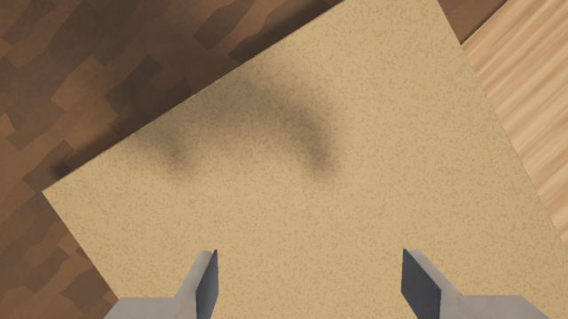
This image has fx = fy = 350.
Operator: Of the box at <324, 180> and the spot at pixel <27, 301>, which sits deeper in the scene?
A. the spot at pixel <27, 301> B. the box at <324, 180>
Robot: A.
Operator: Checking: how far is the spot at pixel <70, 276> from the box at <324, 180>?
A. 17.0 cm B. 9.1 cm
Robot: A.
Operator: I want to know how far the spot at pixel <76, 148> is from the camera.
A. 20.9 cm B. 42.8 cm
Robot: A.
